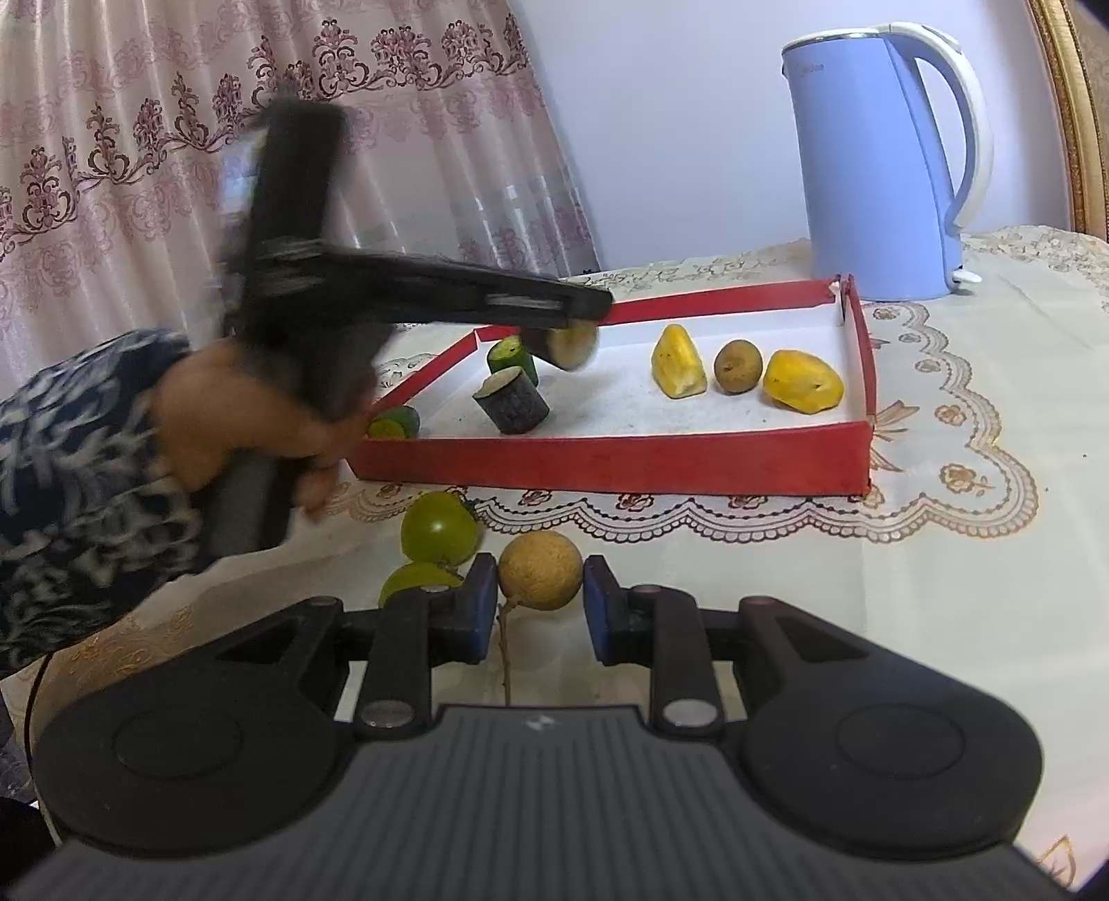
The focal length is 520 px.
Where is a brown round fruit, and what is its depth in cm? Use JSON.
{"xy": [739, 364], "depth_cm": 27.2}
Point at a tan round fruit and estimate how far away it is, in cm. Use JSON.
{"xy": [541, 570], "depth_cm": 12.8}
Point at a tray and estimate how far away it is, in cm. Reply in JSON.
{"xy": [624, 461], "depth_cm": 22.8}
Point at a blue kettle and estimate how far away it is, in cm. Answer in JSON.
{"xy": [881, 159], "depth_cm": 29.4}
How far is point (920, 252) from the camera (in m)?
0.312
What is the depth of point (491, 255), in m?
1.322
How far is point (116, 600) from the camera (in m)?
0.168
